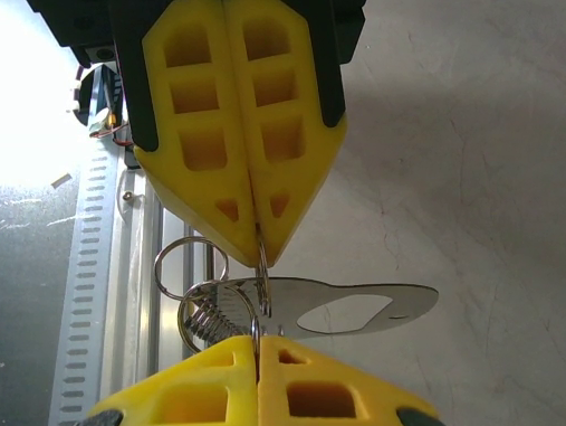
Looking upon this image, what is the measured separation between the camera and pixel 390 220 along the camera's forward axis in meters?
0.387

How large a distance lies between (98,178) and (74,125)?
0.247 ft

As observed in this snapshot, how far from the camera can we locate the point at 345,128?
105 millimetres

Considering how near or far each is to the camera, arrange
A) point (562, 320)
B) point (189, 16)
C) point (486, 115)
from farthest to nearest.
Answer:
1. point (486, 115)
2. point (562, 320)
3. point (189, 16)

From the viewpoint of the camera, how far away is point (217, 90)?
0.327 ft

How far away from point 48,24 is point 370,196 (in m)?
0.317

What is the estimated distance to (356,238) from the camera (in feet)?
1.257

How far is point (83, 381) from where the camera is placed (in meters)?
0.353

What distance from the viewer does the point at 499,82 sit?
43.1 cm

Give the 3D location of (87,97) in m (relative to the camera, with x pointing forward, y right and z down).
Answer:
(0.465, -0.216, -0.127)

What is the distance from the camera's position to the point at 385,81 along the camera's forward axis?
44.2 cm

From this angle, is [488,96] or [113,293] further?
[488,96]

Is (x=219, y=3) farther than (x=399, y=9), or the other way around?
(x=399, y=9)

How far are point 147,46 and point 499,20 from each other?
1.543 ft

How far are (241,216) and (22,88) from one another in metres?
0.492

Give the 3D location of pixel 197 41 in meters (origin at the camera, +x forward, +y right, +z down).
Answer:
(0.101, -0.020, -0.041)

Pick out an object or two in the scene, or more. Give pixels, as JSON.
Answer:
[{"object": "coil spring", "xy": [202, 322]}, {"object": "flat metal tag", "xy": [345, 289]}]

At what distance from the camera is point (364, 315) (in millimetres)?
358
